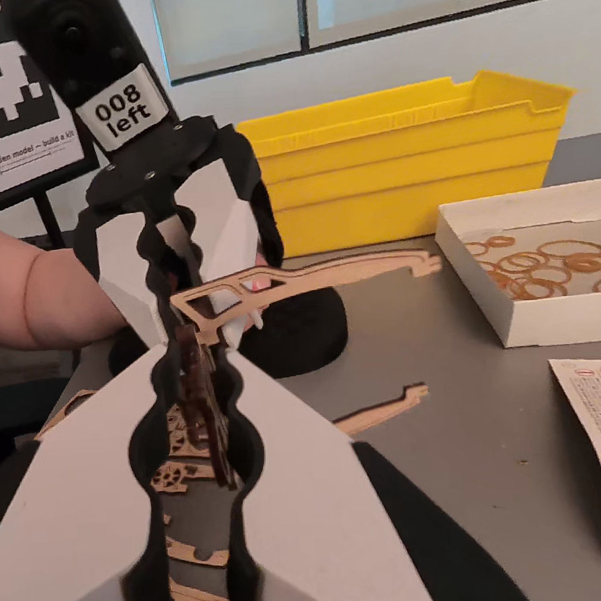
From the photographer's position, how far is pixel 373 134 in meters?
0.455

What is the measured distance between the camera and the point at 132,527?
2.64 inches

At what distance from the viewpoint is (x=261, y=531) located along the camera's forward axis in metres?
0.071

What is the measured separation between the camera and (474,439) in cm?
26.7

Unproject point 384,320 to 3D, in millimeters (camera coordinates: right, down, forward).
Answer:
(58, 21, 384)

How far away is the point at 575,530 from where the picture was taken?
215mm

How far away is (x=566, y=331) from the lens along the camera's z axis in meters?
0.332

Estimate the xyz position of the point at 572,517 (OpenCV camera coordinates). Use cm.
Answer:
(11.5, 9.7, 22.1)

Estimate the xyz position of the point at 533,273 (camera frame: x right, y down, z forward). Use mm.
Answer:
(169, -12, 417)

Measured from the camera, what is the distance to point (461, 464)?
25.1 centimetres

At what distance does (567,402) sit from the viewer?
0.945 ft

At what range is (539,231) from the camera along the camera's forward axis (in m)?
0.486
